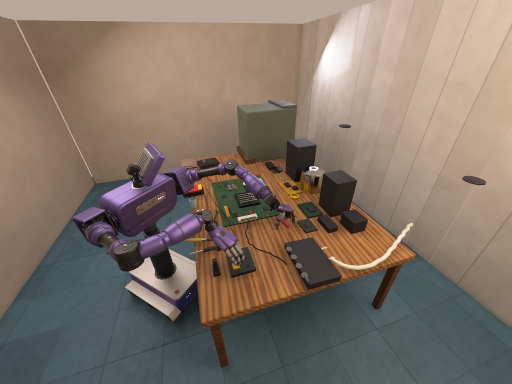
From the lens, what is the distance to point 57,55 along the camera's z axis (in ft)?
10.582

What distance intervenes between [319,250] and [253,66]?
12.598 feet

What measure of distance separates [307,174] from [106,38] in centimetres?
375.8

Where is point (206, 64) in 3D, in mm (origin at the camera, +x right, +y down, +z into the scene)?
(-899, -2314, 3848)

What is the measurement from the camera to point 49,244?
281.0 cm

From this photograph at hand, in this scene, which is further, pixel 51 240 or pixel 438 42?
pixel 51 240

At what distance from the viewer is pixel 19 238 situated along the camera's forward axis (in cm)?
238.8

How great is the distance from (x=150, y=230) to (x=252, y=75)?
363.3cm

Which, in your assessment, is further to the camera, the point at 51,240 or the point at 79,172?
the point at 79,172

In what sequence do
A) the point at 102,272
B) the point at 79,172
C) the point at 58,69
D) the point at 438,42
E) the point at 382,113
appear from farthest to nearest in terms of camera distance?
the point at 79,172 > the point at 58,69 > the point at 382,113 > the point at 102,272 > the point at 438,42

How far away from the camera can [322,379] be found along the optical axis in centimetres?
158.6

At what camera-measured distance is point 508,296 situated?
5.987 feet

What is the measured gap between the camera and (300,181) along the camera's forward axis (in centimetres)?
241.0

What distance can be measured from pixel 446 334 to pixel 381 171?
6.004 feet

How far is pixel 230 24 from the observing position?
144.13 inches

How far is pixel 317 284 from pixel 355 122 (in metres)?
2.663

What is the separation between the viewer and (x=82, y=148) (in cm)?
393.0

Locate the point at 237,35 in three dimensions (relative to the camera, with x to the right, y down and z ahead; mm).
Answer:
(-329, -2782, 3769)

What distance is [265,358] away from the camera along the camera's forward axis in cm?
170.7

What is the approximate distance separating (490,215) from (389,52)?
1.986m

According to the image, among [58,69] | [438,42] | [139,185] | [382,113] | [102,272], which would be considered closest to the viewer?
[139,185]

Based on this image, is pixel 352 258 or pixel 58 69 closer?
pixel 352 258

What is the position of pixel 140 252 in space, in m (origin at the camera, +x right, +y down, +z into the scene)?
(-0.576, 0.302, 1.058)
